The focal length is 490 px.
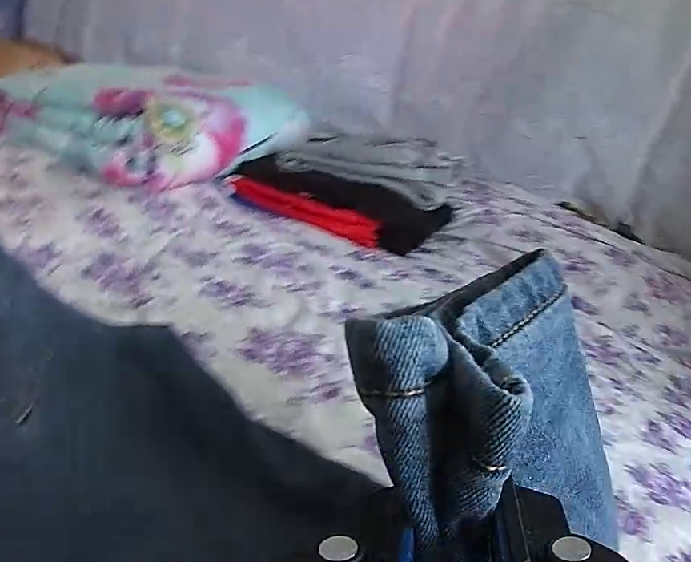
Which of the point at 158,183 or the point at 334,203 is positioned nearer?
the point at 158,183

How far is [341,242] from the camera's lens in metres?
0.62

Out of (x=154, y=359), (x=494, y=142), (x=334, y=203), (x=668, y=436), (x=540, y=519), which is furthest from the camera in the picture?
(x=494, y=142)

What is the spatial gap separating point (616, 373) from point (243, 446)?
0.47 metres

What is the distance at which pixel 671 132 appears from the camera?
0.69m

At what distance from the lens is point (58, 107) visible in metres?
0.58

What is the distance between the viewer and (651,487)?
0.31 metres

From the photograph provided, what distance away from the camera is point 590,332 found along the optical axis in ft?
1.94

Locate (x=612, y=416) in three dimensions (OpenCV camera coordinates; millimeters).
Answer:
(249, 127, 402)

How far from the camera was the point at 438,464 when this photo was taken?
0.09m

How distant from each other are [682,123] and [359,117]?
1.914 ft

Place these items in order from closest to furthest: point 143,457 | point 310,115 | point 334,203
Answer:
point 143,457
point 334,203
point 310,115

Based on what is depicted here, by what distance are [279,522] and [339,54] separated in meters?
0.84

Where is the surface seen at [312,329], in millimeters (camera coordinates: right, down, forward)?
(-26, 38, 393)

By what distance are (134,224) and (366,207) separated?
31.8 centimetres

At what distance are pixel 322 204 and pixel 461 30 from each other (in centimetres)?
42.8

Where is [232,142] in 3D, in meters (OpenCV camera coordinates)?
(-0.162, -0.191, 0.656)

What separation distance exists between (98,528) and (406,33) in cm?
87.2

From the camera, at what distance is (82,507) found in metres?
0.17

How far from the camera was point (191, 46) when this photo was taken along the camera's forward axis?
35.99 inches

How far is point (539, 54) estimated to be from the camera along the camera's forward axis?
74.0 centimetres

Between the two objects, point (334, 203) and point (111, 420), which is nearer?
point (111, 420)
